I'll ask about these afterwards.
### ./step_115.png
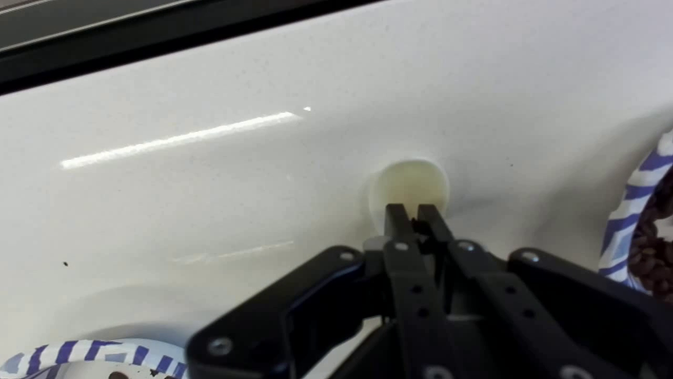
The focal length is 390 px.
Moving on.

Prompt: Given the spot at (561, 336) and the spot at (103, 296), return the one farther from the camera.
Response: The spot at (103, 296)

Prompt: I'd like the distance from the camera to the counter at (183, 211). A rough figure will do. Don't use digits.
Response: Nineteen centimetres

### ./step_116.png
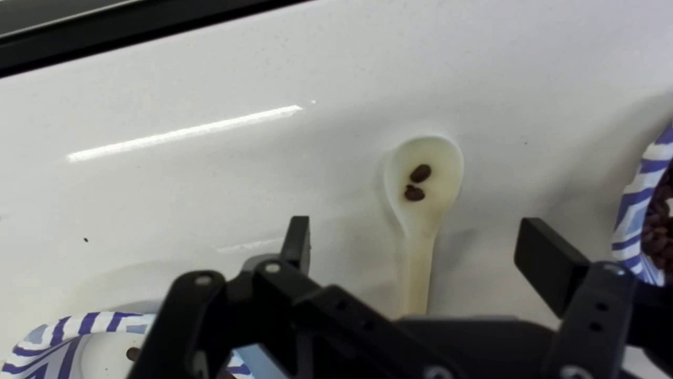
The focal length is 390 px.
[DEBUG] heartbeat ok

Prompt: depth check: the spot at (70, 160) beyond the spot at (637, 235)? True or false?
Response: True

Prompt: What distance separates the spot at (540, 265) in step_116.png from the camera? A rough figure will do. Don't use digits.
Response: Fourteen centimetres

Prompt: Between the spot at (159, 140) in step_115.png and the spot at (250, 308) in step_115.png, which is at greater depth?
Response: The spot at (159, 140) in step_115.png

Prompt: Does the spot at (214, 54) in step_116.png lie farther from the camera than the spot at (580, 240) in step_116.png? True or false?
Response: False

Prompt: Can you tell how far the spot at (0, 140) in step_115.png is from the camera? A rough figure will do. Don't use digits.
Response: Eighteen centimetres

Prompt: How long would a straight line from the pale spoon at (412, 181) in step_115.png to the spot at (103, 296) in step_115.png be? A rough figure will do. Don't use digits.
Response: Seventeen centimetres

